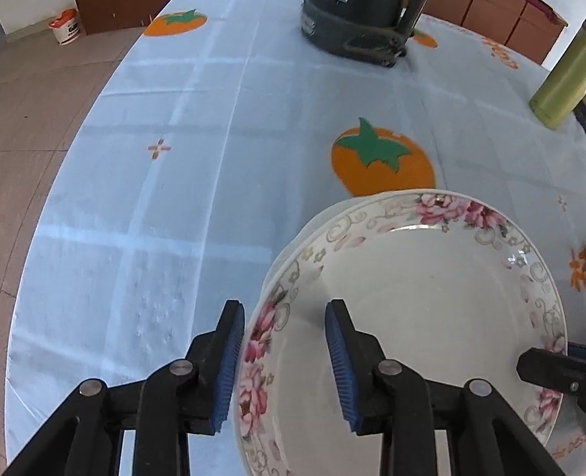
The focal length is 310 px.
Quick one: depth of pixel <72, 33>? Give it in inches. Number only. 64.0
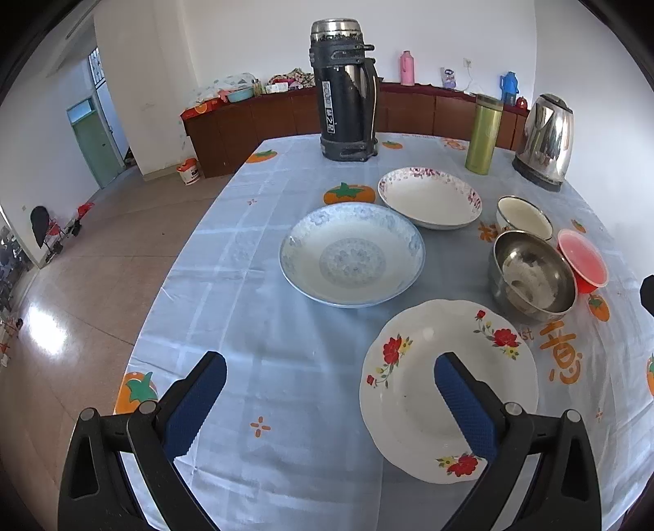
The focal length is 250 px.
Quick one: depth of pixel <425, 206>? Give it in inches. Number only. 15.3
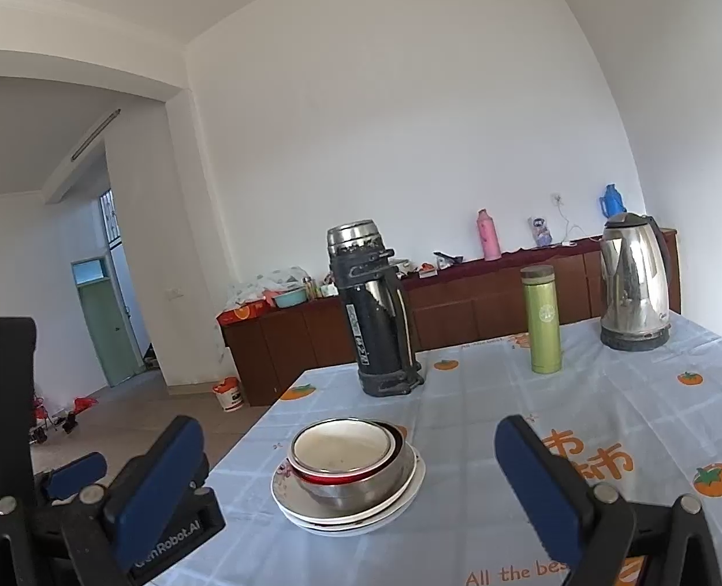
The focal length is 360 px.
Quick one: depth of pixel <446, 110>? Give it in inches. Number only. 96.2
